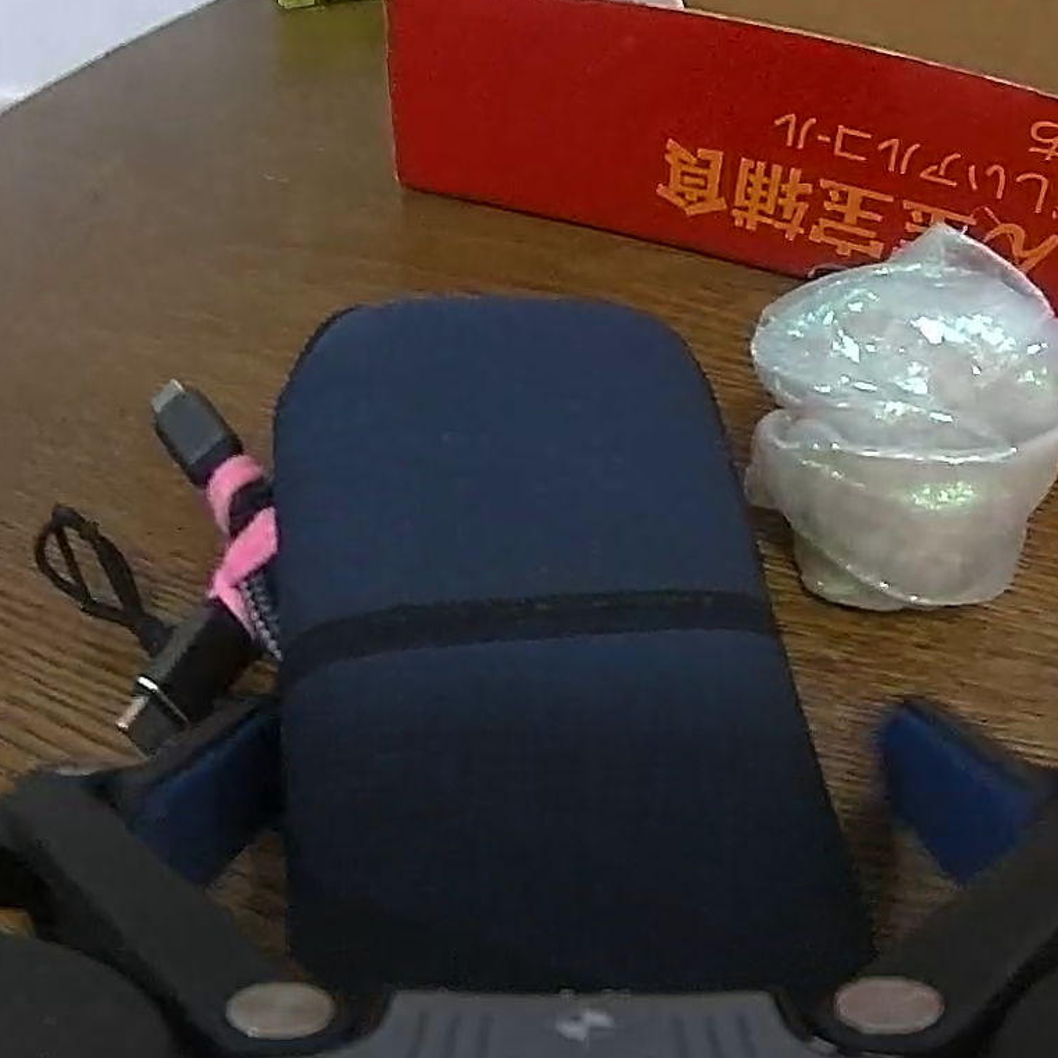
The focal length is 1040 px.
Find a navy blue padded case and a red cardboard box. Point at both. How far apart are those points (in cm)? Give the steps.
Navy blue padded case: at (549, 763), depth: about 11.9 cm
Red cardboard box: at (788, 92), depth: about 24.5 cm
Offset across the image: about 13.8 cm
Depth offset = 24.5 - 11.9 = 12.6 cm
Total distance = sqrt(offset across the image^2 + depth offset^2) = sqrt(13.8^2 + 12.6^2) = 18.7 cm
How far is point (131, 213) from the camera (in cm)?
30.3
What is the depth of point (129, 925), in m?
0.066
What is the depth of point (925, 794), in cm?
12.9
